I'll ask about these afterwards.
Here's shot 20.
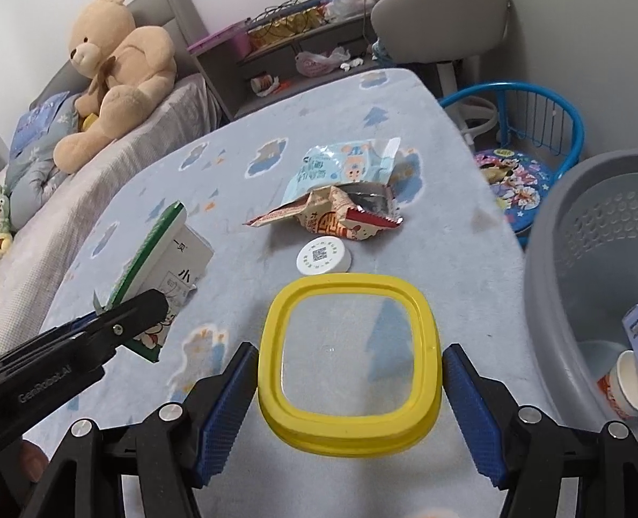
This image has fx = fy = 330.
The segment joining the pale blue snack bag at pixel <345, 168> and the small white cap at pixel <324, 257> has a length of 87mm.
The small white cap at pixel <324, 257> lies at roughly 231mm from the camera.
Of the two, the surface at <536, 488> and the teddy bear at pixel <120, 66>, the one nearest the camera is the surface at <536, 488>.
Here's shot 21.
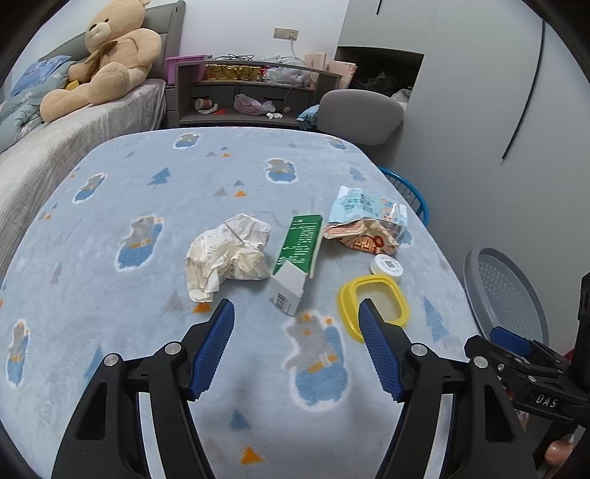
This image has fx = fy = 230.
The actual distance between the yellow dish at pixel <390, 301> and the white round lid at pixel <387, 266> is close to 40mm.
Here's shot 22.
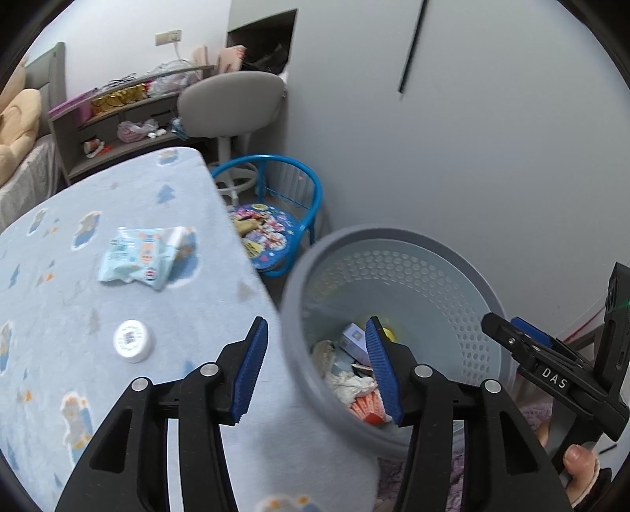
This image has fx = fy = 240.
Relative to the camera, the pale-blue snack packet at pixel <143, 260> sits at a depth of 202mm.
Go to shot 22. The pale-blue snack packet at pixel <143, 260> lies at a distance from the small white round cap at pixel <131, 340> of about 84mm.
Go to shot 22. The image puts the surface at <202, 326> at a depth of 196mm.
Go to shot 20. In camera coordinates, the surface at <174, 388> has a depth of 222mm.
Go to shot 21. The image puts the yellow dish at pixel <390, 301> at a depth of 214mm.
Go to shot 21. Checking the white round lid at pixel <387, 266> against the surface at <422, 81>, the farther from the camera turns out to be the surface at <422, 81>.
